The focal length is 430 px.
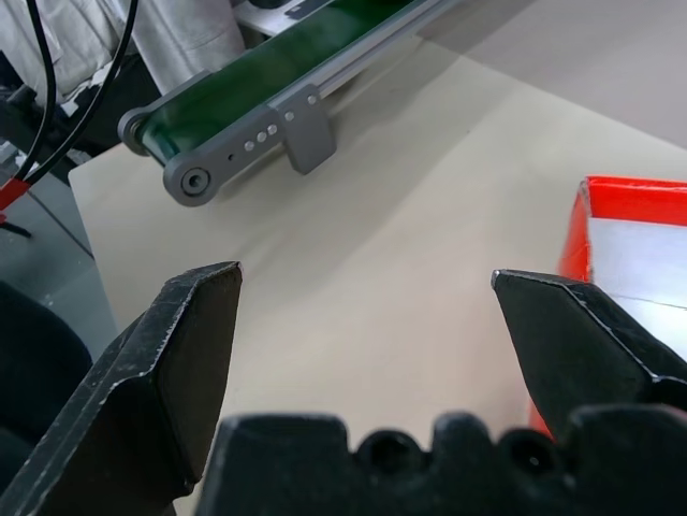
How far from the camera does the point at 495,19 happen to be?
38.2 centimetres

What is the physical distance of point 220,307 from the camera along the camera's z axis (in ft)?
0.286

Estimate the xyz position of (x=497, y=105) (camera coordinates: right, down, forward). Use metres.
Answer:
(0.118, -0.112, 0.311)

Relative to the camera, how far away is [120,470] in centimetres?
5.7

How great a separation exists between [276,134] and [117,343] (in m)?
0.245

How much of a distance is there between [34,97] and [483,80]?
101.0 cm

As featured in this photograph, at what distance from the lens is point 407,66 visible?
0.367 metres

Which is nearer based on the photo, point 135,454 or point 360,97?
point 135,454

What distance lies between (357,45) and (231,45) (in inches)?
19.41

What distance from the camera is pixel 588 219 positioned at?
0.159 m

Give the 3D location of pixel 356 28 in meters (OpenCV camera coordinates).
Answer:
(0.014, -0.174, 0.320)

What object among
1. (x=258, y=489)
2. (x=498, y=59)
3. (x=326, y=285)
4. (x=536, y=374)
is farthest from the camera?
(x=498, y=59)

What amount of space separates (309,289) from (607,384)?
0.201 meters

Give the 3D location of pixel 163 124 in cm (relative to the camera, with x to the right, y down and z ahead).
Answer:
(-12.4, -9.5, 30.1)

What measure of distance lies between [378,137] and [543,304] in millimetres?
264

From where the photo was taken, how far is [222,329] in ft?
0.287

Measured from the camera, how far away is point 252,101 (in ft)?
0.958

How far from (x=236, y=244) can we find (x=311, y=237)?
0.181 feet

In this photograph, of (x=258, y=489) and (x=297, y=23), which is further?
(x=297, y=23)

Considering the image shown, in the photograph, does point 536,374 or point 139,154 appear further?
point 139,154

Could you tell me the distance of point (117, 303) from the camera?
289 mm

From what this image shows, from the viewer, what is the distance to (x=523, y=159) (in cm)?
27.4

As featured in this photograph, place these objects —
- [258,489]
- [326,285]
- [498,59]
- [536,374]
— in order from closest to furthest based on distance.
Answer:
[258,489], [536,374], [326,285], [498,59]
